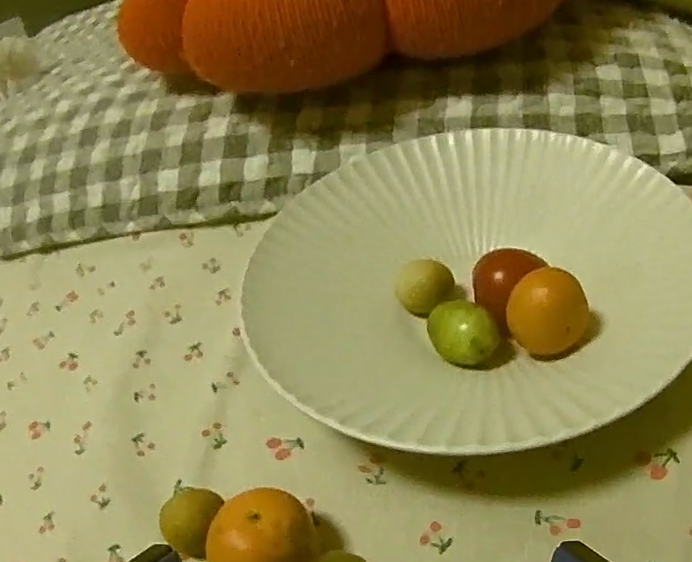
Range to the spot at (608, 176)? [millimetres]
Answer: 320
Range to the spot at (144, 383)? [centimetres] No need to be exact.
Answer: 33
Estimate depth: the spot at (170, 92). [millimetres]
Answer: 471
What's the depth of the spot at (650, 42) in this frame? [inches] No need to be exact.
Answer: 16
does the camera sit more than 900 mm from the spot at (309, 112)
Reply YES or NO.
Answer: NO.
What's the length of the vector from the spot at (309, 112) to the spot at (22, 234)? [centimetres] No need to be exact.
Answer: 24
